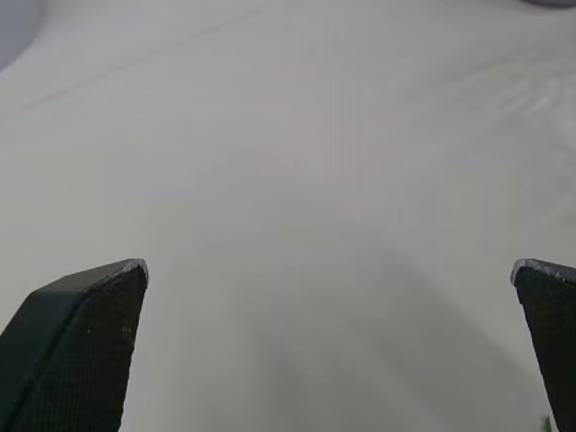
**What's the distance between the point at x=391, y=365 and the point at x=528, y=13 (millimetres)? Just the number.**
258

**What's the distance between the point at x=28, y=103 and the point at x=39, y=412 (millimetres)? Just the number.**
260

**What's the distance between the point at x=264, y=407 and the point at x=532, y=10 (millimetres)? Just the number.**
297

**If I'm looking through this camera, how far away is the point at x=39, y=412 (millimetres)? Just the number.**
60

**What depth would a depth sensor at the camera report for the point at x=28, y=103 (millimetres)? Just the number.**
282

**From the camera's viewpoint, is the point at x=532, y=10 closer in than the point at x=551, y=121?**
Nope

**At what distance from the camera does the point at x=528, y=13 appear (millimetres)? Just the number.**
337

